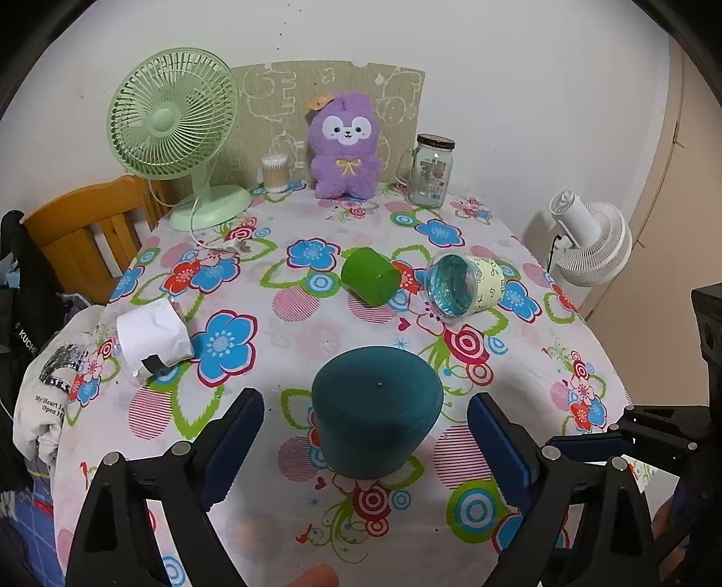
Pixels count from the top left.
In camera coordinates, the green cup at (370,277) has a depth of 11.0 inches.
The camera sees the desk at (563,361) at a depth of 10.7 inches.
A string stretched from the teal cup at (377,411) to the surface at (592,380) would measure 12.5 inches.
